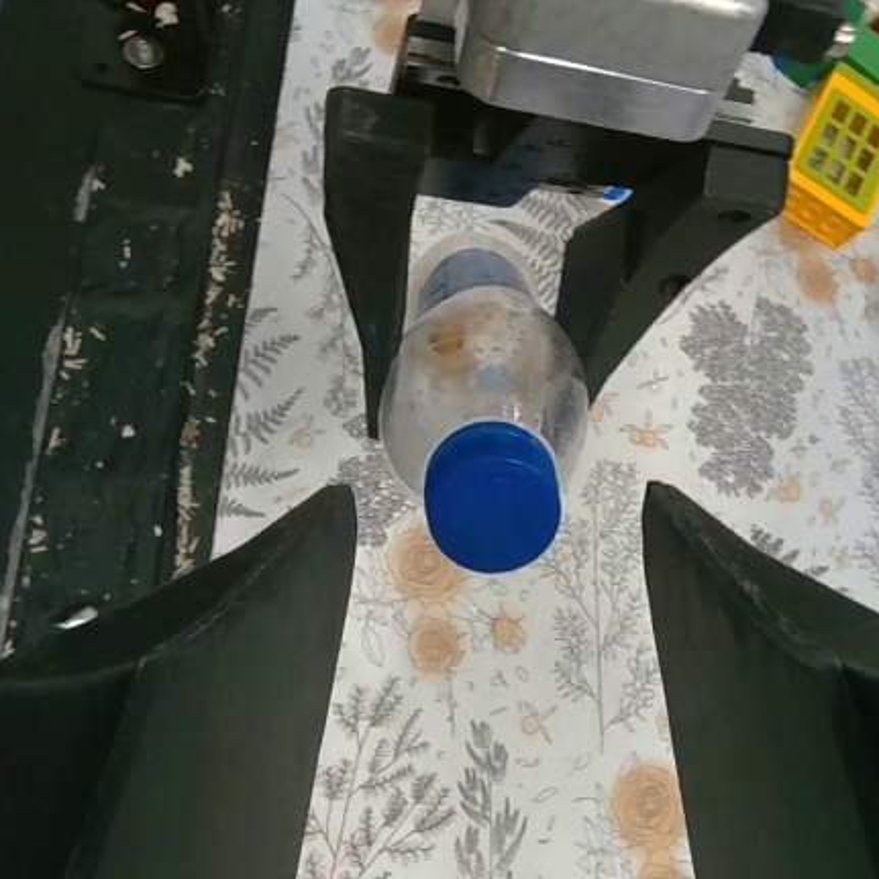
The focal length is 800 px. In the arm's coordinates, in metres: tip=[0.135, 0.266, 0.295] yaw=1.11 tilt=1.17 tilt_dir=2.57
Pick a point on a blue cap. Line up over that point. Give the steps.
Blue cap: pixel (490, 480)
Where the gripper would land: (471, 518)
Gap right in the picture ≈ 0.003 m
Gap up in the picture ≈ 0.008 m
Picture right, in the arm's axes = (cos(yaw), sin(yaw)) = (cos(1.11), sin(1.11)) = (0.445, 0.896)
Picture up, in the arm's axes = (-sin(yaw), cos(yaw)) = (-0.896, 0.445)
Move = gap right * picture right + gap up * picture up = 0.003 * (0.445, 0.896) + 0.008 * (-0.896, 0.445) = (-0.006, 0.006) m
Goal = tip + move = (0.135, 0.266) + (-0.006, 0.006) = (0.129, 0.272) m
Distance to move = sqrt((-0.006)^2 + 0.006^2) = 0.008 m
Lined up before moving (within 0.02 m)? 0.008 < 0.02, so yes
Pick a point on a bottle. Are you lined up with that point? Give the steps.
Bottle: pixel (486, 390)
Where the gripper would land: (471, 518)
Gap right in the picture ≈ 0.007 m
Gap up in the picture ≈ 0.035 m
Picture right, in the arm's axes = (cos(yaw), sin(yaw)) = (cos(1.11), sin(1.11)) = (0.445, 0.896)
Picture up, in the arm's axes = (-sin(yaw), cos(yaw)) = (-0.896, 0.445)
Move = gap right * picture right + gap up * picture up = 0.007 * (0.445, 0.896) + 0.035 * (-0.896, 0.445) = (-0.028, 0.022) m
Goal = tip + move = (0.135, 0.266) + (-0.028, 0.022) = (0.107, 0.288) m
Distance to move = sqrt((-0.028)^2 + 0.022^2) = 0.036 m
Lined up (within 0.02 m)? 0.036 >= 0.02, so no
